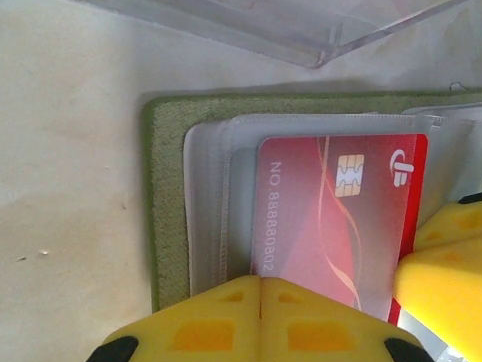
> Which horizontal and vertical shift centers the end effector on the red credit card located at (338, 197)?
0.019 meters right, then 0.019 meters up
> In the wrist view, how should the gripper be shifted to sit in line with the white logo located at (400, 169)?
0.038 meters right, then 0.021 meters up
> Distance from the jaw tips to the red credit card located at (338, 197) along the approach axis?
About 0.014 meters
> What's the remaining forward stroke to the white logo located at (400, 169)?
About 0.025 meters
